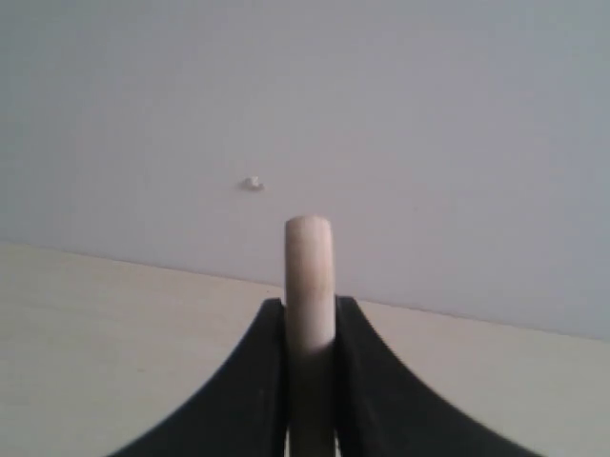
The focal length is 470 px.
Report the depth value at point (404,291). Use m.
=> About 0.536 m.
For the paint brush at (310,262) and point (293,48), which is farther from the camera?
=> Point (293,48).
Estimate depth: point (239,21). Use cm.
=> About 43.1 cm.
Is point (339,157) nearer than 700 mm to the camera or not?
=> Yes.
